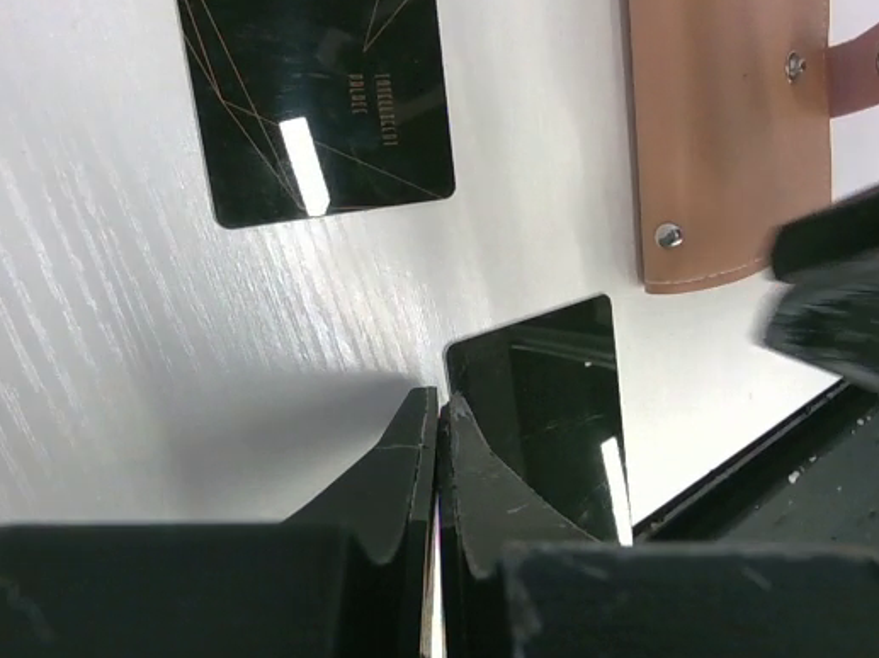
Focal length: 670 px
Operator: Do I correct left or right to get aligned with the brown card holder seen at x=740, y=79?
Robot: Right
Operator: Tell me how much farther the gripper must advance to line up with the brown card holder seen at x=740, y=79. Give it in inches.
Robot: 3.0 in
